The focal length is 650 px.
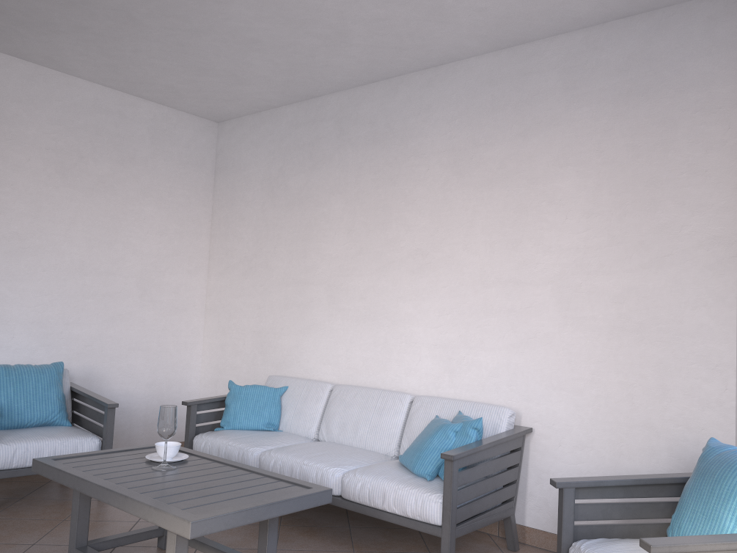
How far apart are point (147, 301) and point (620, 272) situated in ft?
12.0

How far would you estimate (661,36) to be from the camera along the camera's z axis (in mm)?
3381

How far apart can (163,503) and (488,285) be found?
88.3 inches

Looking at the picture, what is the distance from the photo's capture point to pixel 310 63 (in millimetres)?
4368

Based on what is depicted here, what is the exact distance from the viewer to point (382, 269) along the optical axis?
4456mm

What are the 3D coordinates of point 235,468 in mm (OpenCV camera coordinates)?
(-628, 907, 3079)

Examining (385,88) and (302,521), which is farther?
(385,88)

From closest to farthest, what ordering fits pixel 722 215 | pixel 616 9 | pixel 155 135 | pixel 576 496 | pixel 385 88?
pixel 576 496 → pixel 722 215 → pixel 616 9 → pixel 385 88 → pixel 155 135

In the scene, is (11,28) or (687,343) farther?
(11,28)

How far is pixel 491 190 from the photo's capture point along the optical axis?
3.95m

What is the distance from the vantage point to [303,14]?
3.67 m

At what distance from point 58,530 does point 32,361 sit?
1545 mm

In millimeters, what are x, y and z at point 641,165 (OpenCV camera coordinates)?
(1425, -580, 3390)

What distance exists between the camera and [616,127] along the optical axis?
3.49 m

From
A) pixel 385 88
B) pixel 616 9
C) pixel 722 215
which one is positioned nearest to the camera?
pixel 722 215

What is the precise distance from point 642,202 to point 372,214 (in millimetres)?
1829

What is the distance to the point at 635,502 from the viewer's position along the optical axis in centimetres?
262

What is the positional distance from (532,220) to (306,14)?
1740 millimetres

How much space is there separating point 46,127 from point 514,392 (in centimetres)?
373

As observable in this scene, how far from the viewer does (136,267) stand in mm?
5222

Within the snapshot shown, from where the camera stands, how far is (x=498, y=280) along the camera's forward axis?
3872 mm

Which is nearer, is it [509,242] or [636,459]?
[636,459]

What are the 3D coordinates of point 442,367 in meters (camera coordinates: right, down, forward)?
(0.46, 0.57, 4.07)
